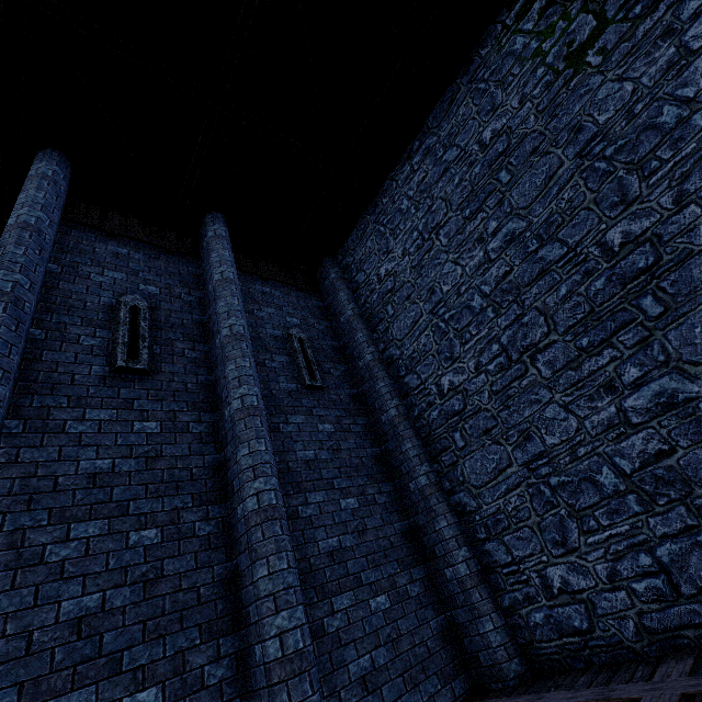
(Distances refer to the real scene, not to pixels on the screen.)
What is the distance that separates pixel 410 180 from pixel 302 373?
5.34 m

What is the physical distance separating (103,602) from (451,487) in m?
5.27

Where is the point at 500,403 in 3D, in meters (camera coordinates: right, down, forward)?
(2.56, 0.89, 5.99)

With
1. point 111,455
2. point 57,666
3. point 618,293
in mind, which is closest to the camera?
point 57,666

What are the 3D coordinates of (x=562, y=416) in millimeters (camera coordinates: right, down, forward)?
(3149, 973, 5234)

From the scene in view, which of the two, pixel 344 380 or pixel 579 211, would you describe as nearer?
pixel 579 211

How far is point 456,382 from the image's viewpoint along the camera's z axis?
672 cm

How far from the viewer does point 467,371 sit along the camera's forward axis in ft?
21.6

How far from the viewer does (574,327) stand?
528cm

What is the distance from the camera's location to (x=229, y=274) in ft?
23.3

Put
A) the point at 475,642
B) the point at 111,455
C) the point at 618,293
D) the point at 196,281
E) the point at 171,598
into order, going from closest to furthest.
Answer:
1. the point at 171,598
2. the point at 111,455
3. the point at 618,293
4. the point at 475,642
5. the point at 196,281

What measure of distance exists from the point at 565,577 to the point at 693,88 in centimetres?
677

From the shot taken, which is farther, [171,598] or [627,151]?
[627,151]

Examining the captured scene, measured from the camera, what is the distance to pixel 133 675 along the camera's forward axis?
347cm

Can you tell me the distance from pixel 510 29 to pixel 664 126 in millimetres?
4075

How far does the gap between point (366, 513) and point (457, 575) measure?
5.75ft

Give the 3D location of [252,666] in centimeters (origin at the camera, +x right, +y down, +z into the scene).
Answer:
(-108, 346, 385)

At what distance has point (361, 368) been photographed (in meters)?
8.43

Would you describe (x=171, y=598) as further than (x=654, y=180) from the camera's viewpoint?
No

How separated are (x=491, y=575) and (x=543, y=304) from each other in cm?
447

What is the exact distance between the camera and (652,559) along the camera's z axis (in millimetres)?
4254

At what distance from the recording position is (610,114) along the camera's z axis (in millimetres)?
5305

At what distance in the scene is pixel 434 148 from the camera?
26.4ft
